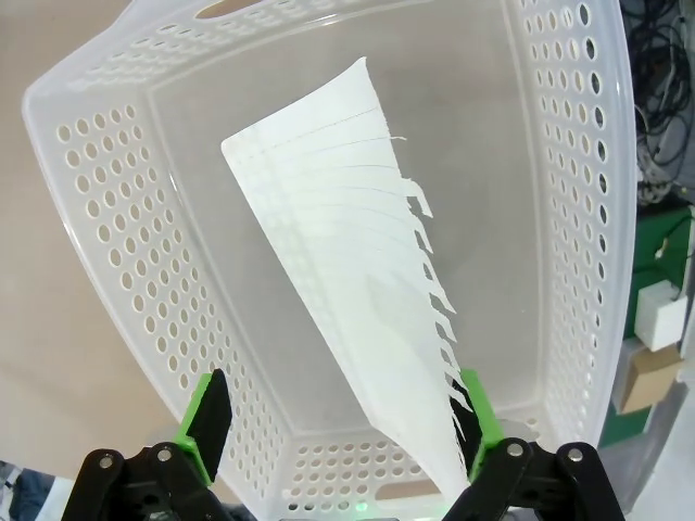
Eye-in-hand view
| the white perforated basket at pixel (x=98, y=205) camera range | 145 mm. |
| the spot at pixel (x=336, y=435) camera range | 276 mm. |
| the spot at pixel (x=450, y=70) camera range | 159 mm. |
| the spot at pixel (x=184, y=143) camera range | 185 mm. |
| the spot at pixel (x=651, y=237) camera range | 876 mm. |
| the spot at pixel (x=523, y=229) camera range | 193 mm. |
